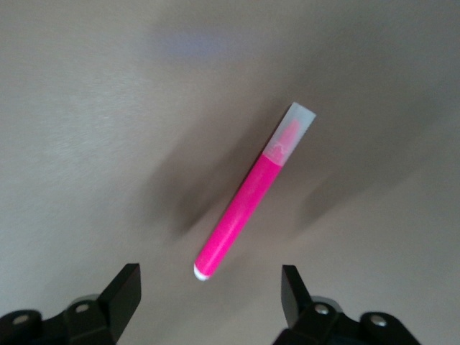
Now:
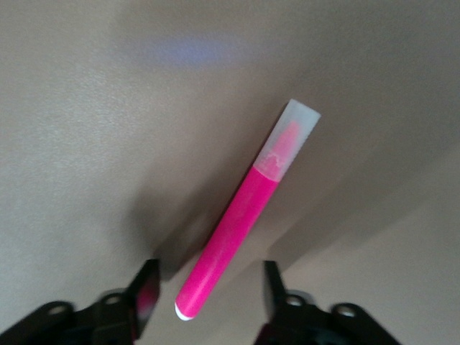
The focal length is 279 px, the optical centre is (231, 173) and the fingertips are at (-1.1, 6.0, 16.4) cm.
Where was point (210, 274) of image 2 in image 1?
[226, 240]
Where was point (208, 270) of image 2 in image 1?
[224, 236]
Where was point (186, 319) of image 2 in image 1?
[204, 278]
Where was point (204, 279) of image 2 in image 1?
[220, 243]
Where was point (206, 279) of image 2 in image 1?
[223, 243]
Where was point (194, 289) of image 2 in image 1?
[211, 252]
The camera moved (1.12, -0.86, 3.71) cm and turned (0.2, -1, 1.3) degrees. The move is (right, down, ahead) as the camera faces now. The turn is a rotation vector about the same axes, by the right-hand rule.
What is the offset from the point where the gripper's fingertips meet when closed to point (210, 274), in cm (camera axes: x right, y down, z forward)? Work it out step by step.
In image 1: (226, 240)
Lens distortion: small
Without the rotation = (226, 240) rotated by (-0.2, 1, -1.3) degrees = (232, 241)
Parallax in y = 241 - 274 = -33 px
Pixels from centre = 241 - 173 = 68 px
Depth = (focal length · move down - pixels from centre · move ahead) / parallax = (279 · (-0.86) - 68 · 3.71) / (-33) = (-239.94 - 252.28) / (-33) = -492.22 / (-33) = 14.9 cm
Right of the camera = (x - centre x) · depth / focal length = (210 - 231) · 14.9 / 279 = -1.1 cm
Down from the camera = (y - centre y) · depth / focal length = (274 - 173) · 14.9 / 279 = 5.4 cm
From the fingertips = (right, down, depth) - fingertips = (-1.1, 5.4, 14.9) - (-1.1, 6.0, 16.4) = (0.0, -0.6, -1.5) cm
If I closed now, would that point be between the fingertips? yes
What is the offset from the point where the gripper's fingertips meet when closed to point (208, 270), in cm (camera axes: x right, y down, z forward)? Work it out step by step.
In image 1: (224, 236)
Lens distortion: small
Without the rotation = (224, 236) rotated by (-0.2, 1, -1.3) degrees = (230, 237)
Parallax in y = 237 - 270 = -33 px
Pixels from centre = 237 - 173 = 64 px
Depth = (focal length · move down - pixels from centre · move ahead) / parallax = (279 · (-0.86) - 64 · 3.71) / (-33) = (-239.94 - 237.44) / (-33) = -477.38 / (-33) = 14.5 cm
Right of the camera = (x - centre x) · depth / focal length = (208 - 231) · 14.5 / 279 = -1.2 cm
Down from the camera = (y - centre y) · depth / focal length = (270 - 173) · 14.5 / 279 = 5.0 cm
From the fingertips = (right, down, depth) - fingertips = (-1.2, 5.0, 14.5) - (-1.1, 6.0, 16.4) = (-0.1, -1.0, -1.9) cm
If I closed now, would that point be between the fingertips? maybe
